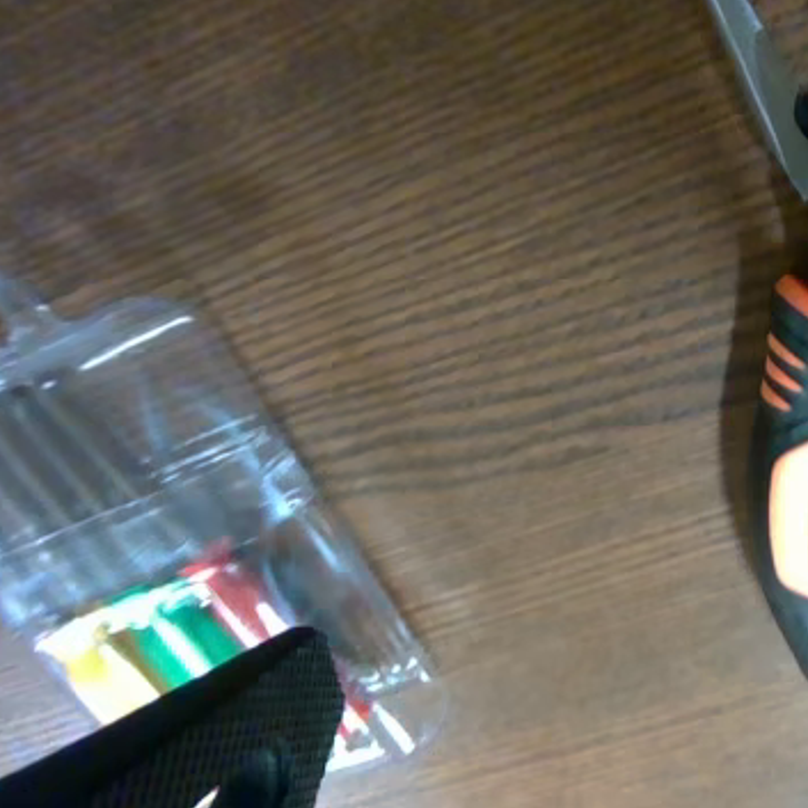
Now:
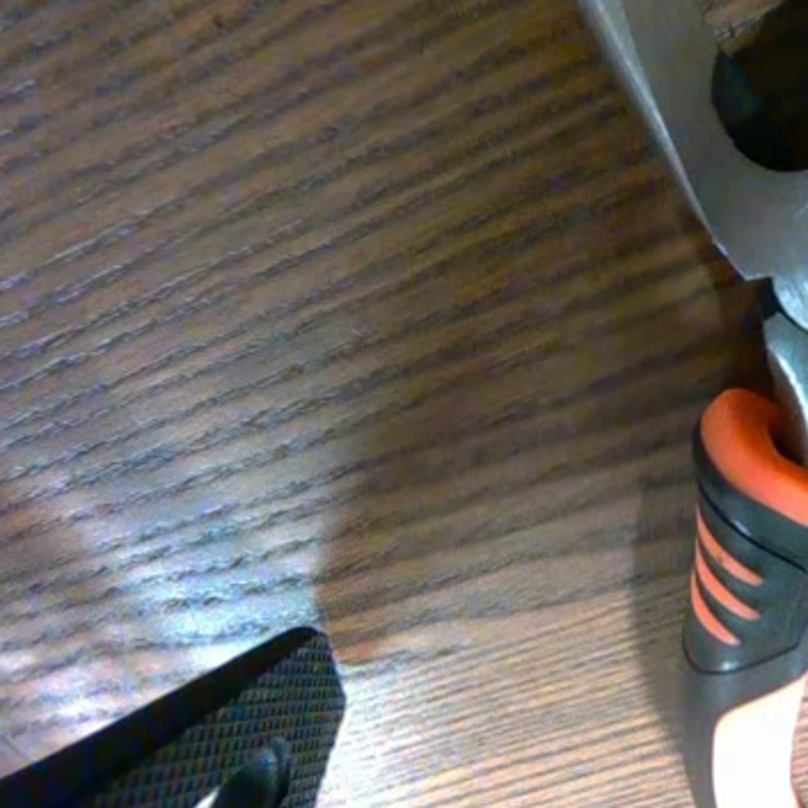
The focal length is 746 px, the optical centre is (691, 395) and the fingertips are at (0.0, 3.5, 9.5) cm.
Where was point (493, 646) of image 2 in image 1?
[631, 447]
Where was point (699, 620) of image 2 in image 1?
[766, 402]
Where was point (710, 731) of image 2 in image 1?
[769, 472]
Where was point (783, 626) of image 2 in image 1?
out of view
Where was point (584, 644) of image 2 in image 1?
[687, 448]
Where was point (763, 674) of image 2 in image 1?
[803, 430]
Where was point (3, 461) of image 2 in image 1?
[375, 304]
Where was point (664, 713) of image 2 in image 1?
[733, 504]
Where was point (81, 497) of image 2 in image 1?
[412, 331]
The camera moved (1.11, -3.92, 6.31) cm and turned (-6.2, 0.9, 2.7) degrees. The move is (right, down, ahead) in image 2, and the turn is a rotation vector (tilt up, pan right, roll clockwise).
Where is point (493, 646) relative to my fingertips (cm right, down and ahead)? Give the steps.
Same point in image 1: (631, 447)
Lens distortion: small
Without the rotation = (631, 447) rotated by (6.2, -0.9, -2.7) degrees = (620, 369)
Shift in y = 369 - 646 = -277 px
Pixels from centre = 369 - 395 = -26 px
Depth = (focal length · move down - pixels from centre · move ahead) / shift = (746 · (-3.92) - (-26) · 6.31) / (-277) = (-2924.32 - (-164.06)) / (-277) = -2760.26 / (-277) = 10.0 cm
Right of the camera = (x - centre x) · depth / focal length = (493 - 691) · 10.0 / 746 = -2.7 cm
Down from the camera = (y - centre y) · depth / focal length = (646 - 395) · 10.0 / 746 = 3.4 cm
From the fingertips = (right, down, depth) - fingertips = (-2.7, 3.4, 10.0) - (0.0, 3.5, 9.5) = (-2.7, -0.1, 0.5) cm
Between the fingers? maybe
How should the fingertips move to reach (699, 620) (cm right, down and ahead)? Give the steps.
Same point in image 1: (766, 402)
Lens distortion: small
Without the rotation = (766, 402) rotated by (6.2, -0.9, -2.7) degrees = (753, 318)
Shift in y = 318 - 620 = -302 px
Pixels from centre = 318 - 395 = -77 px
Depth = (focal length · move down - pixels from centre · move ahead) / shift = (746 · (-3.92) - (-77) · 6.31) / (-302) = (-2924.32 - (-485.87)) / (-302) = -2438.45 / (-302) = 8.1 cm
Right of the camera = (x - centre x) · depth / focal length = (699 - 691) · 8.1 / 746 = 0.1 cm
Down from the camera = (y - centre y) · depth / focal length = (620 - 395) · 8.1 / 746 = 2.4 cm
From the fingertips = (right, down, depth) - fingertips = (0.1, 2.4, 8.1) - (0.0, 3.5, 9.5) = (0.1, -1.1, -1.4) cm
Between the fingers? maybe
